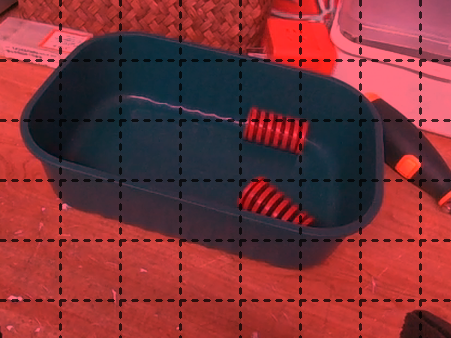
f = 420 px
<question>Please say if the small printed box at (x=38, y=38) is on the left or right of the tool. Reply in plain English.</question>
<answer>Measured against the claw, the small printed box at (x=38, y=38) lies left.</answer>
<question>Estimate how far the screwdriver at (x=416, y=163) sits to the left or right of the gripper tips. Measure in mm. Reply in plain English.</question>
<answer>Relative to the jaws, the side-to-side position of the screwdriver at (x=416, y=163) is 177 mm to the right.</answer>
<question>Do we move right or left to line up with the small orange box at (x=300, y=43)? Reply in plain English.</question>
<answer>To reach the small orange box at (x=300, y=43), the hand has to go right.</answer>
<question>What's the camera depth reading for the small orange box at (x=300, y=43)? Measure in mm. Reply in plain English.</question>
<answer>Relative to the camera, the small orange box at (x=300, y=43) sits at a depth of 382 mm.</answer>
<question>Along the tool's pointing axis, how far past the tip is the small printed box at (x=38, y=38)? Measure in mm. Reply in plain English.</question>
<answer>In the gripper's forward direction, the gap from the tips to the small printed box at (x=38, y=38) measures 372 mm.</answer>
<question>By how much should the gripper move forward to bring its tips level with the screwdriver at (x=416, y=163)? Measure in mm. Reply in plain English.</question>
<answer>Moving straight along its axis, the tool tip reaches the level of the screwdriver at (x=416, y=163) after 251 mm.</answer>
